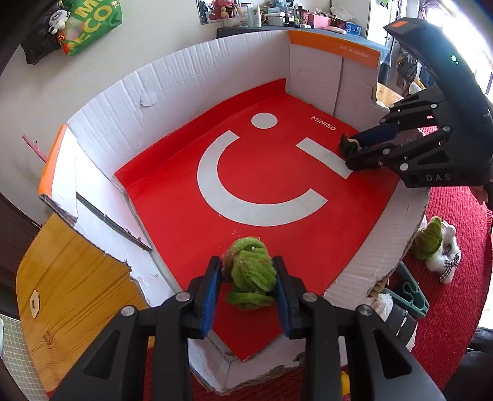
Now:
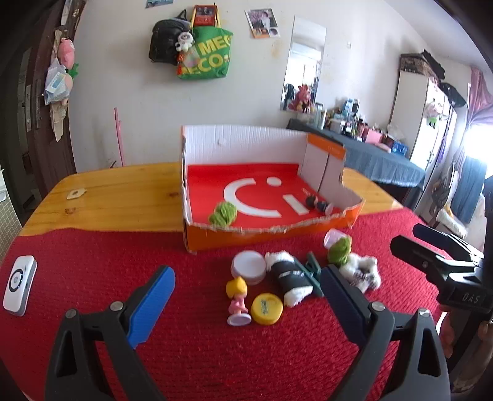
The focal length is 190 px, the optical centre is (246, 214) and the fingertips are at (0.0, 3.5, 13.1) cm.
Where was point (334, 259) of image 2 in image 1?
[424, 255]
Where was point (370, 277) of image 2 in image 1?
[455, 258]
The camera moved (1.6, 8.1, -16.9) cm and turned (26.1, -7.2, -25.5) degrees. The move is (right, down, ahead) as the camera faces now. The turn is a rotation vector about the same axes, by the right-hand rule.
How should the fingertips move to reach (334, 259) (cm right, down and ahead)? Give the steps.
Same point in image 1: (424, 255)
Lens distortion: too large to triangulate
Depth by eye ≈ 21.5 cm
Right of the camera ≈ 11.0 cm
Down from the camera ≈ 5.7 cm
Offset = (right, down, depth) - fingertips = (11.0, 5.7, 21.5) - (0.0, 3.5, 13.1) = (11.0, 2.2, 8.4) cm
Between the fingers? no
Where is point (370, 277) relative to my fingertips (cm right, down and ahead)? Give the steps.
Same point in image 1: (455, 258)
Lens distortion: too large to triangulate
Depth by eye ≈ 18.9 cm
Right of the camera ≈ 15.3 cm
Down from the camera ≈ 7.8 cm
Offset = (right, down, depth) - fingertips = (15.3, 7.8, 18.9) - (0.0, 3.5, 13.1) = (15.3, 4.3, 5.8) cm
Between the fingers? no
